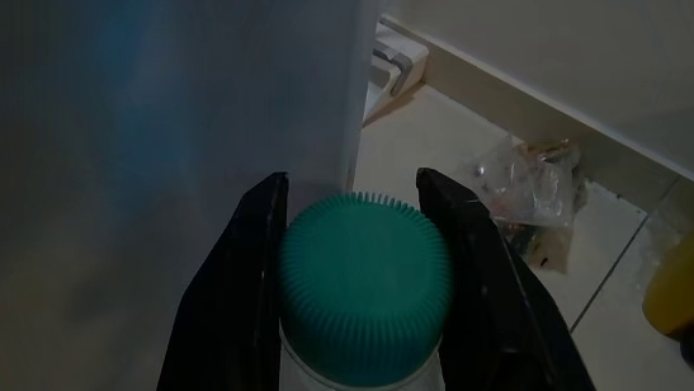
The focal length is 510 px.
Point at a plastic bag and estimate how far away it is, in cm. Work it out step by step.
Position in the image: (524, 189)
Opposite edges: (467, 162), (572, 210)
Apparent span = √((572 − 467)² + (210 − 162)²) = 115 px
Physical span ≈ 14.4 cm
Depth = focal length × physical span ÷ apparent span = 510 × 14.4 ÷ 115 = 63.9 cm
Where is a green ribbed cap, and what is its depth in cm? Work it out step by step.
Position in the image: (367, 278)
Opposite edges: (366, 194), (366, 386)
Apparent span = 386 − 194 = 192 px
Physical span ≈ 3.0 cm
Depth = focal length × physical span ÷ apparent span = 510 × 3.0 ÷ 192 = 8.0 cm
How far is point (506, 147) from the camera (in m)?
0.715
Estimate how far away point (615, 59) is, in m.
0.712
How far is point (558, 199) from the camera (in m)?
0.654
